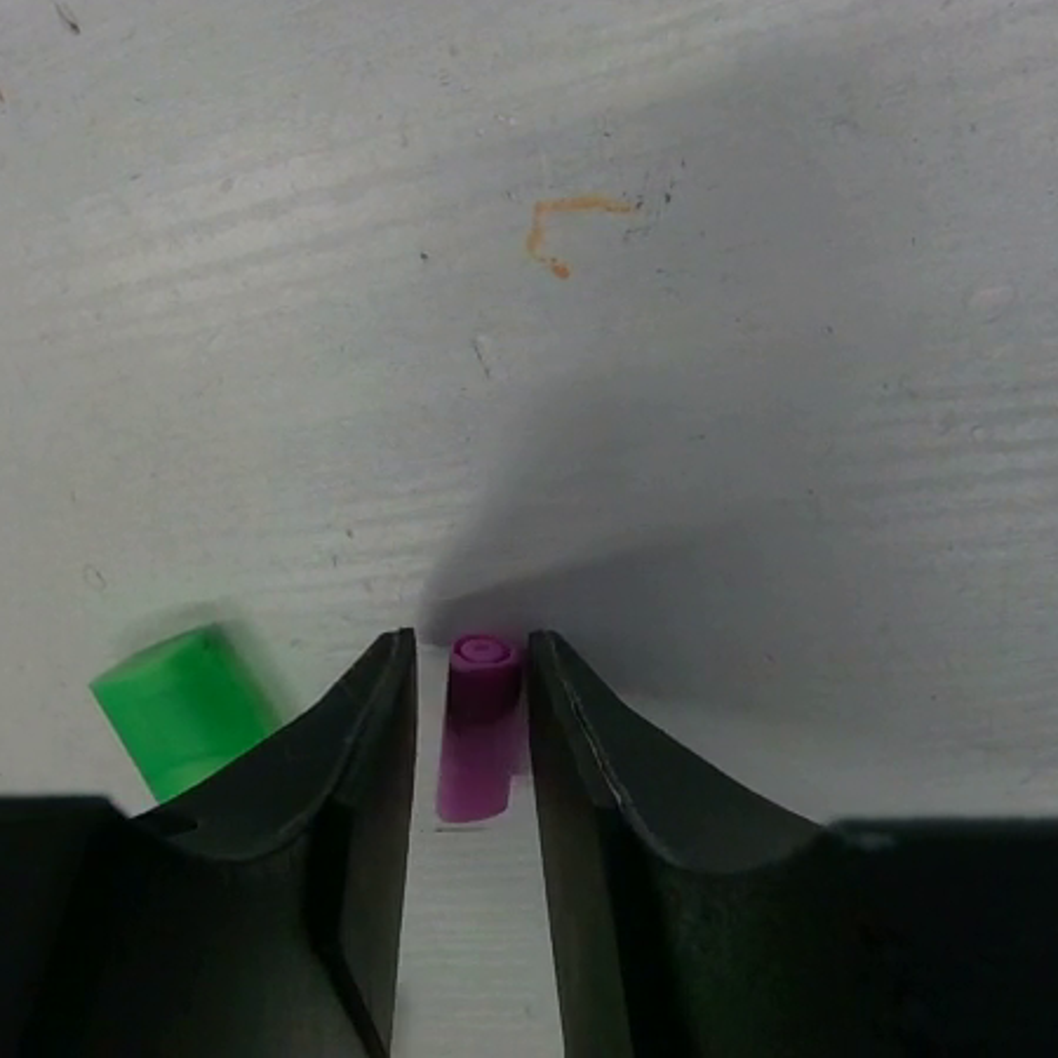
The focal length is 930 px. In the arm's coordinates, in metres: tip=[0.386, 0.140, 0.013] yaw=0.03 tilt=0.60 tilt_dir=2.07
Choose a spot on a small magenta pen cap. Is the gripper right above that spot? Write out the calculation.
Small magenta pen cap: pixel (485, 687)
Spot straight below the gripper: (476, 611)
Gap right in the picture ≈ 0.005 m
Gap up in the picture ≈ -0.010 m
Picture right, in the arm's axes = (cos(yaw), sin(yaw)) = (cos(0.03), sin(0.03)) = (1.000, 0.030)
Picture up, in the arm's axes = (-sin(yaw), cos(yaw)) = (-0.030, 1.000)
Move = gap right × picture right + gap up × picture up = 0.005 × (1.000, 0.030) + (-0.010) × (-0.030, 1.000) = (0.005, -0.010) m
Goal = tip + move = (0.386, 0.140) + (0.005, -0.010) = (0.391, 0.130) m
Length of the move = √(0.005² + (-0.010)²) = 0.011 m
Lined up (within 0.02 m)? 0.011 < 0.02, so yes
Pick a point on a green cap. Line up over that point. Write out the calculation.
Green cap: pixel (186, 706)
Spot straight below the gripper: (476, 611)
Gap right in the picture ≈ -0.051 m
Gap up in the picture ≈ -0.021 m
Picture right, in the arm's axes = (cos(yaw), sin(yaw)) = (cos(0.03), sin(0.03)) = (1.000, 0.030)
Picture up, in the arm's axes = (-sin(yaw), cos(yaw)) = (-0.030, 1.000)
Move = gap right × picture right + gap up × picture up = -0.051 × (1.000, 0.030) + (-0.021) × (-0.030, 1.000) = (-0.050, -0.023) m
Goal = tip + move = (0.386, 0.140) + (-0.050, -0.023) = (0.336, 0.117) m
Length of the move = √((-0.050)² + (-0.023)²) = 0.055 m
Lined up to begin with (within 0.02 m)? 0.055 ≥ 0.02, so no
